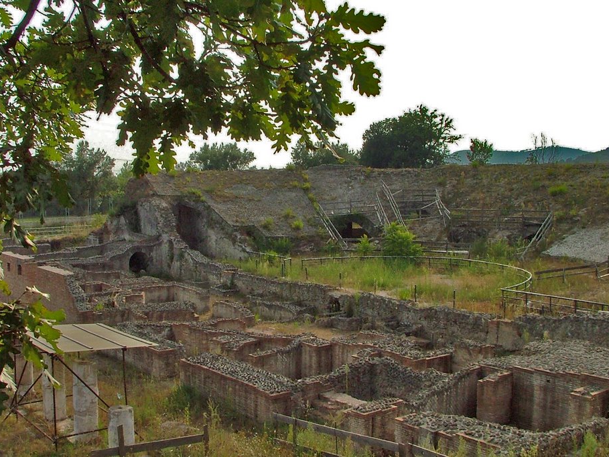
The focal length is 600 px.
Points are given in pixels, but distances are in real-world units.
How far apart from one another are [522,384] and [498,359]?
3.69 feet

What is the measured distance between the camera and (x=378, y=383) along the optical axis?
41.6ft

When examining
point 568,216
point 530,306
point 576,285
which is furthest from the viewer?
point 568,216

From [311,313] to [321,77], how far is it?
59.0ft

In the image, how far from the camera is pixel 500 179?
36.0 metres

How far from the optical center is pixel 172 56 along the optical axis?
3.50 metres

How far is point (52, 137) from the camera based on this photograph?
5.40m

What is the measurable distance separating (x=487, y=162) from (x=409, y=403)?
38045 millimetres

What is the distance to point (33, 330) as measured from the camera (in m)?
3.28

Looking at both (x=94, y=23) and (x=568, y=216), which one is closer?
(x=94, y=23)

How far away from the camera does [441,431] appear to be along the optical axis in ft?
28.8

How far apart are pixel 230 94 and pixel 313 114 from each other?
68cm

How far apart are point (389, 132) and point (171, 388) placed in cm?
4209

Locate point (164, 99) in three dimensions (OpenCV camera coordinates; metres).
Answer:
(-0.77, -0.71, 3.30)

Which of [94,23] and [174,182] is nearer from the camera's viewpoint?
[94,23]

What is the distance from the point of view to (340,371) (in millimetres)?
12400

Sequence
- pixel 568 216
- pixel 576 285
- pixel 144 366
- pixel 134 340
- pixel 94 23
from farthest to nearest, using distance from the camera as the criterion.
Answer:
pixel 568 216
pixel 576 285
pixel 144 366
pixel 134 340
pixel 94 23

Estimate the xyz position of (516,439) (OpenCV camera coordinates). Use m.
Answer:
(2.91, 2.88, 8.30)

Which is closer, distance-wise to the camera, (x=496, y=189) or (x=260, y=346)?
(x=260, y=346)

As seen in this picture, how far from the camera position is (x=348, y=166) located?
41.9 m

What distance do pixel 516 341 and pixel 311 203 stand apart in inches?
907

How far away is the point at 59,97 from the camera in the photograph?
16.5ft

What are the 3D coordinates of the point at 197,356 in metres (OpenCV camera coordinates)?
(-2.31, 2.78, 13.08)
